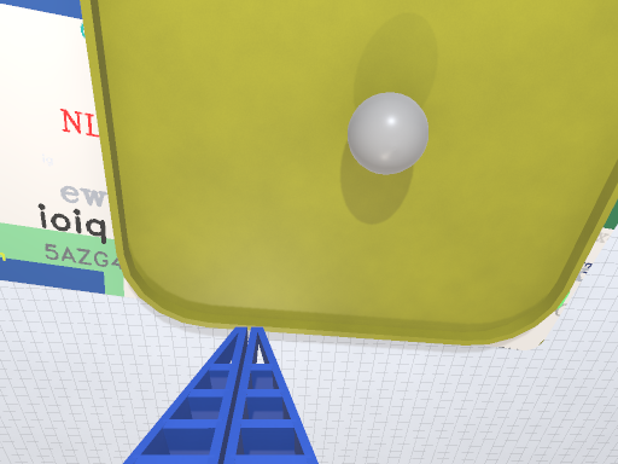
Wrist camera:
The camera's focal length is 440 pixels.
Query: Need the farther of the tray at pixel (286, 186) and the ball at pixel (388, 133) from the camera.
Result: the tray
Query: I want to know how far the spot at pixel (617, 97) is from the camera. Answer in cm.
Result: 24.9cm
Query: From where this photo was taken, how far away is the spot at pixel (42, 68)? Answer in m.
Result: 0.240m
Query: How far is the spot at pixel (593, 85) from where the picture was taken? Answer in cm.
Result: 24.5cm
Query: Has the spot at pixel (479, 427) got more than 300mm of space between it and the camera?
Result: yes
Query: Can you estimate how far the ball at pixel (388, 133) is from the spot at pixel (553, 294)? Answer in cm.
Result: 19.4cm
